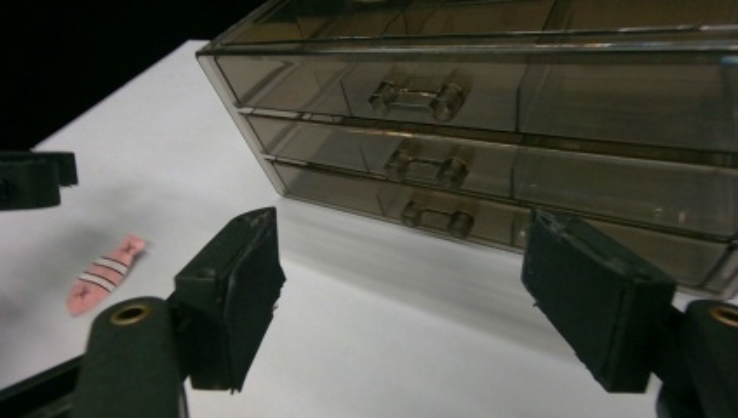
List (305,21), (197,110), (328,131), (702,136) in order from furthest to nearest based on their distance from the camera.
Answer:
(197,110), (305,21), (328,131), (702,136)

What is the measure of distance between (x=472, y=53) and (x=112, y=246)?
274mm

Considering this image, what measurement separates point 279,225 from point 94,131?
314 millimetres

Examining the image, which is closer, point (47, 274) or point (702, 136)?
point (702, 136)

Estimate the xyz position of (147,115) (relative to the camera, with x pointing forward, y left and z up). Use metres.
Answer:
(0.406, 0.239, 0.100)

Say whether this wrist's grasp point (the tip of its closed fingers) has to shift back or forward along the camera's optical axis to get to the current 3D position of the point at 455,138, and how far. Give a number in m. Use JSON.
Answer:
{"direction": "forward", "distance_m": 0.037}

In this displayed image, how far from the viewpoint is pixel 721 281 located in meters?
0.14

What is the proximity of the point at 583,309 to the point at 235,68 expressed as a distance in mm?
172

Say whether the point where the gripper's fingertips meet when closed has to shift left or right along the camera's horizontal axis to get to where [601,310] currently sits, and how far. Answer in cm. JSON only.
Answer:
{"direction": "right", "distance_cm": 3.5}

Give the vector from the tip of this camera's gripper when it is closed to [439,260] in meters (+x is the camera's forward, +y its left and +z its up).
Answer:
(0.080, -0.027, -0.020)

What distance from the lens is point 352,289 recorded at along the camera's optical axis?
0.19m

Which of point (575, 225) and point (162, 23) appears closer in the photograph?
point (575, 225)

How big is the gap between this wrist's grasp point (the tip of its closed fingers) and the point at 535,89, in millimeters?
63

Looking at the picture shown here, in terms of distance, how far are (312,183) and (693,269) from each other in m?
0.18

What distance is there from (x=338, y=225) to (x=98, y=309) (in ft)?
0.52

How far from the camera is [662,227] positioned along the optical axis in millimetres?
135

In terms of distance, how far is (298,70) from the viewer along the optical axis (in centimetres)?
16.2

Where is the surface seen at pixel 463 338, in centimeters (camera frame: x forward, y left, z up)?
(16.3, -4.1, -5.6)

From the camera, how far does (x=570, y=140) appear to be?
0.13 meters

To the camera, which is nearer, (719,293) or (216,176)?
(719,293)

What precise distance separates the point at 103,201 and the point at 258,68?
9.00 inches

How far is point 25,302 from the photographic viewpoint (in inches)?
9.94

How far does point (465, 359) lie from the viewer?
0.16 m

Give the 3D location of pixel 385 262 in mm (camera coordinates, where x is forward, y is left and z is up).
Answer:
(200, -9, -28)

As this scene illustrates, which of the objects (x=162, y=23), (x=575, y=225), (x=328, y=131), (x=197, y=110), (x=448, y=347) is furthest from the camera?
(x=162, y=23)

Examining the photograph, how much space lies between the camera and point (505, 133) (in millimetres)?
138

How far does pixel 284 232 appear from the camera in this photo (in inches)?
9.24
